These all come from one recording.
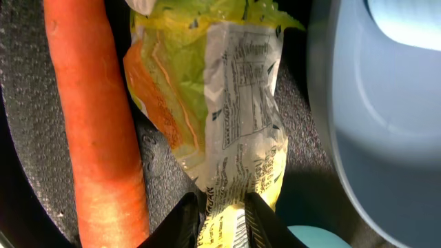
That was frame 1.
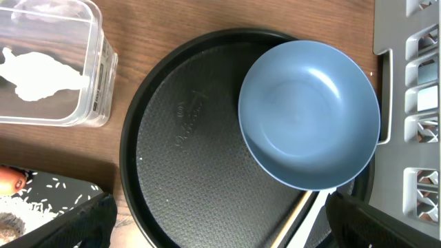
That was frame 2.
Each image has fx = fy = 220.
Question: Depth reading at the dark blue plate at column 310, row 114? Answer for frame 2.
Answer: approx. 34.3 cm

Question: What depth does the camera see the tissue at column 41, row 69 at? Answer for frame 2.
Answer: approx. 27.6 cm

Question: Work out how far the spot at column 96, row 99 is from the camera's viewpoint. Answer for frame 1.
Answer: approx. 8.2 cm

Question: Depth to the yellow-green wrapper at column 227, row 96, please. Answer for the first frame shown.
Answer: approx. 7.7 cm

